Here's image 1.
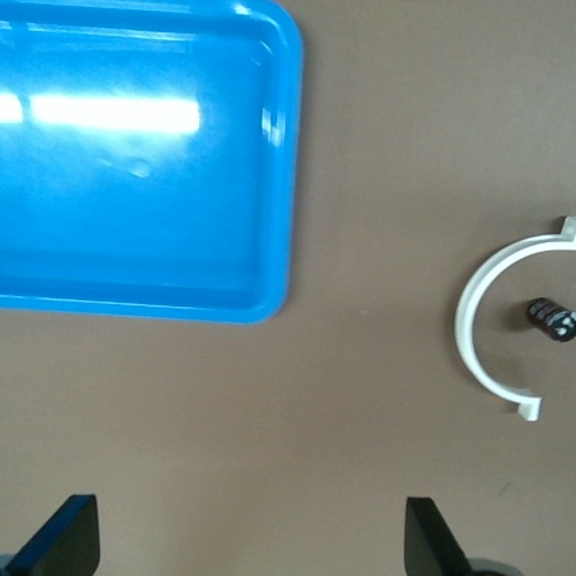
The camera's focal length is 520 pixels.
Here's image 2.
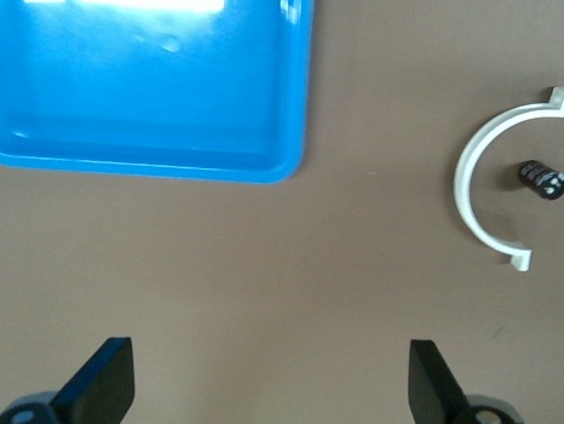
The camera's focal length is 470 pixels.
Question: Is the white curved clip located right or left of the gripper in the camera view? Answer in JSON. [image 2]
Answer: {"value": "right"}

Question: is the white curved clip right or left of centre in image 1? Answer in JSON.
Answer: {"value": "right"}

